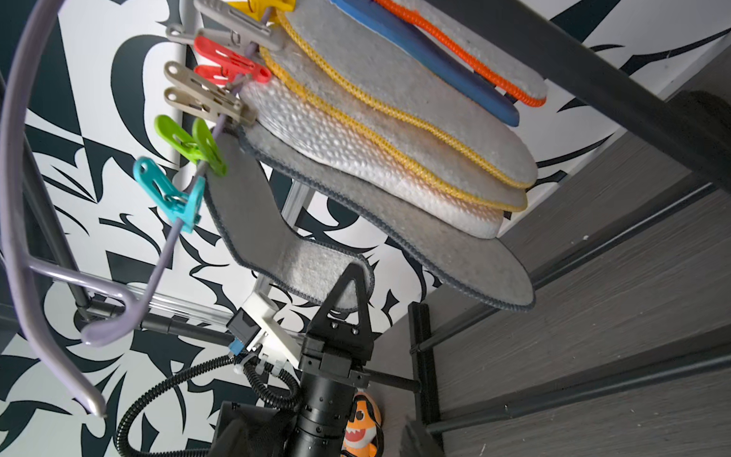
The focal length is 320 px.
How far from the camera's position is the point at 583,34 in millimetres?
471

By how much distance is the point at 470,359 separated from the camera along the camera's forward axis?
2.055 feet

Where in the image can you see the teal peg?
(166,195)

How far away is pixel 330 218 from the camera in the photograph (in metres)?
0.68

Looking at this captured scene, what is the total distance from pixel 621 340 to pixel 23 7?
34.66 inches

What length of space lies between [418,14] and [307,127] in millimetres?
104

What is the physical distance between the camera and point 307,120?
8.22 inches

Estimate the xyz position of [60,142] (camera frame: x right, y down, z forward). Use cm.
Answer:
(-55.7, -14.8, 53.5)

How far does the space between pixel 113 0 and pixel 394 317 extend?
838 millimetres

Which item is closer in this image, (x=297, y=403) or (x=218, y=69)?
(x=218, y=69)

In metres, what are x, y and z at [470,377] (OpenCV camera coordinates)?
(0.194, 0.262, 0.612)

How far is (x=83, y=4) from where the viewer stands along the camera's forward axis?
40.7cm

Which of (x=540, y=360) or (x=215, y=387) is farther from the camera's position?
(x=215, y=387)

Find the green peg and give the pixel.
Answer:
(195, 145)

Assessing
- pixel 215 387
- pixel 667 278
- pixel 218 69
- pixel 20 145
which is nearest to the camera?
pixel 20 145

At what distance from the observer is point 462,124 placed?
24.7cm

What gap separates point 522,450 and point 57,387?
965mm

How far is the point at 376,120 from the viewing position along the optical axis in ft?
0.73

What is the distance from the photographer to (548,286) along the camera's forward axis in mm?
537
